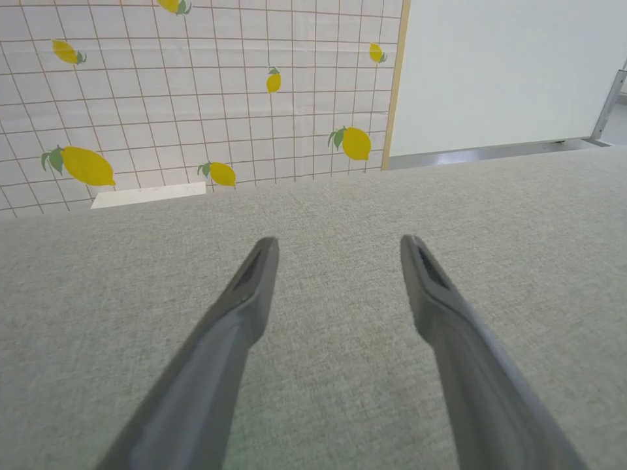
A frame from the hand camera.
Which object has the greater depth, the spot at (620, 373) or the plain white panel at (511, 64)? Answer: plain white panel at (511, 64)
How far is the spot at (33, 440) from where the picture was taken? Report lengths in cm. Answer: 10.7
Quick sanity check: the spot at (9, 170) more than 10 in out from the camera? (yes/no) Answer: yes
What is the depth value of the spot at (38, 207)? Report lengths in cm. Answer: 66.8
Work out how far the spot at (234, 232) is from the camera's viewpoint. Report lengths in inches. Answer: 8.7
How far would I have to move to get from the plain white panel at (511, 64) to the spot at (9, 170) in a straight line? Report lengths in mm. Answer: 1391
